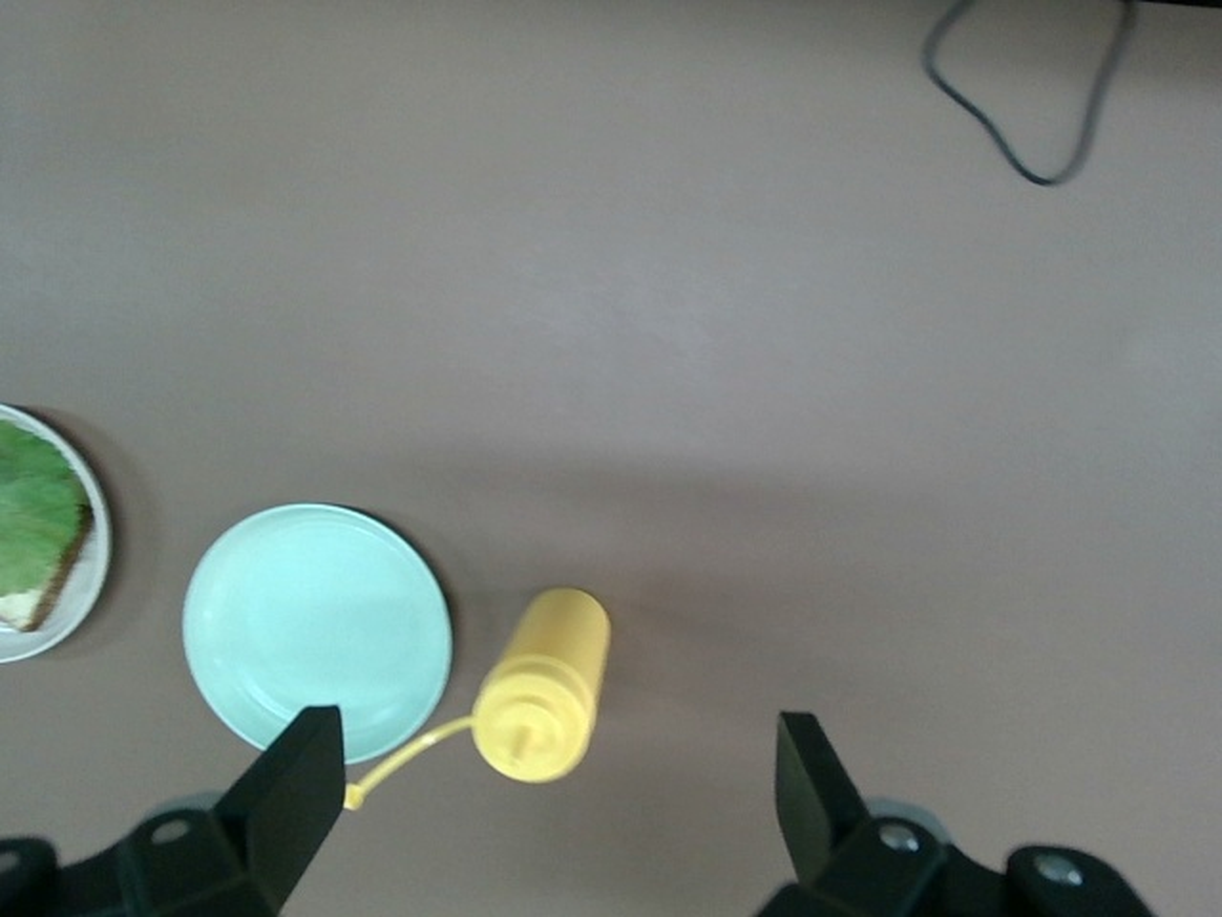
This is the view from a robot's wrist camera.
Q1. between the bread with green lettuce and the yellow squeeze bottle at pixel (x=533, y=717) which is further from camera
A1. the bread with green lettuce

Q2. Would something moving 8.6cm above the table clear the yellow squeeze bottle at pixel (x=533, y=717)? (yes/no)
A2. no

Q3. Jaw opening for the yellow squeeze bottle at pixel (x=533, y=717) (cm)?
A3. 5.8cm

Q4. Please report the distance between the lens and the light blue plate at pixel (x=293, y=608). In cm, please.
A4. 55.5cm

